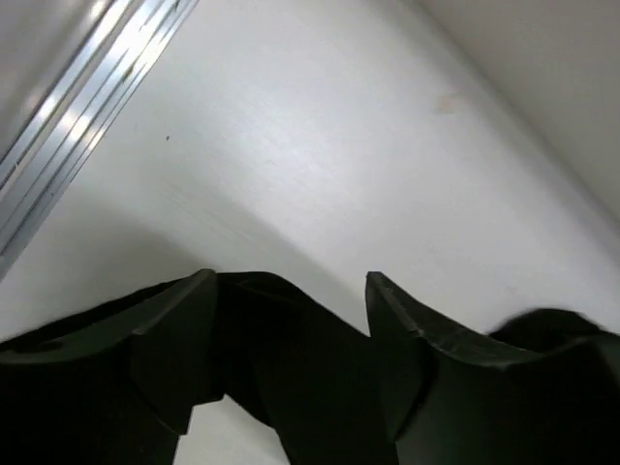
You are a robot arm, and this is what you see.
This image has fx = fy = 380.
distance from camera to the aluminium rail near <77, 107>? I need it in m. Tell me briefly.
The depth of the aluminium rail near <77, 107> is 0.337 metres.
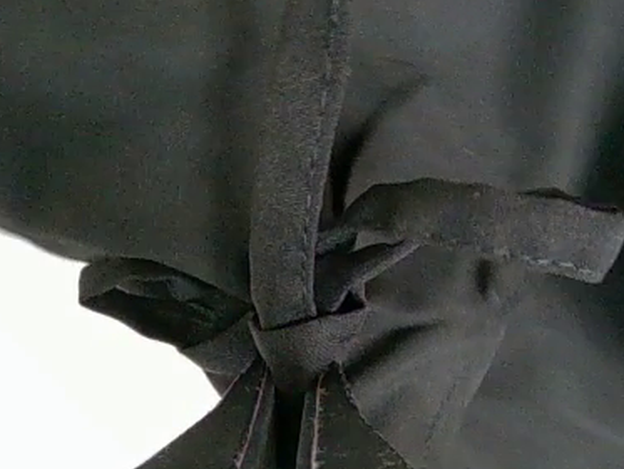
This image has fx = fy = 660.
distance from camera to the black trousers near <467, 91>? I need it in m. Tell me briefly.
The depth of the black trousers near <467, 91> is 0.188 metres.
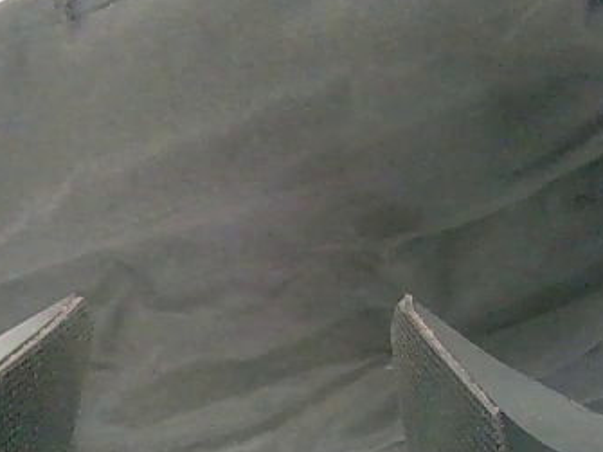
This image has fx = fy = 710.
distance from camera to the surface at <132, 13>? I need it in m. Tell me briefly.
The depth of the surface at <132, 13> is 0.227 metres.
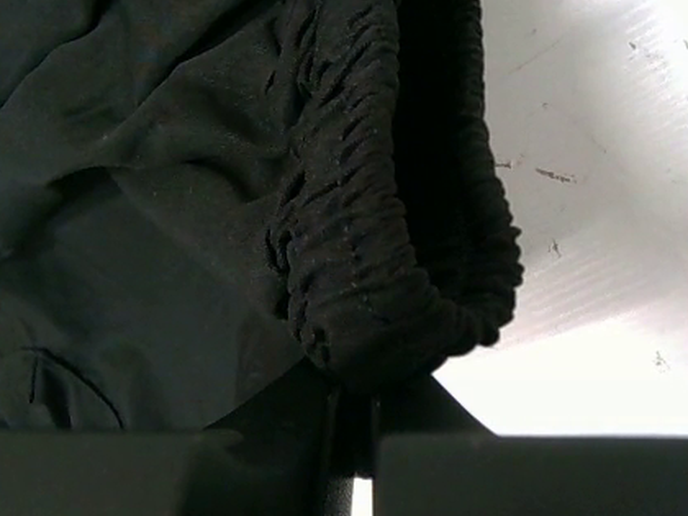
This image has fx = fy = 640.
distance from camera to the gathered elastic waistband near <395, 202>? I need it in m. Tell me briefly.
The depth of the gathered elastic waistband near <395, 202> is 0.108 metres.
